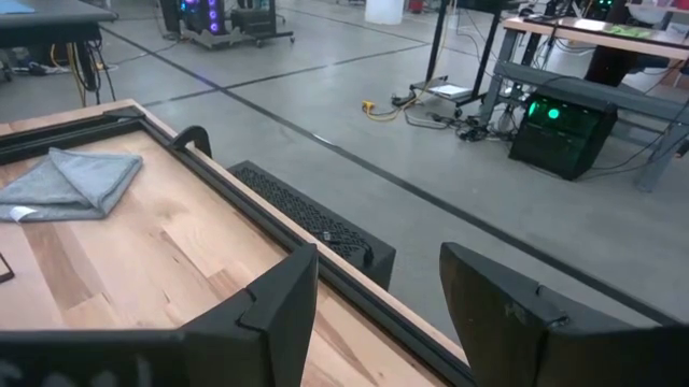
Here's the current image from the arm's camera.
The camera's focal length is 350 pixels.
range to the spot at pixel 47,311: 0.36 metres
range to the spot at pixel 395,111: 3.12 metres
range to the spot at pixel 497,99: 2.80 metres
range to the spot at pixel 168,232: 0.47 metres
range to the spot at pixel 213,125: 2.65 metres
range to the spot at pixel 672,116: 2.09 metres
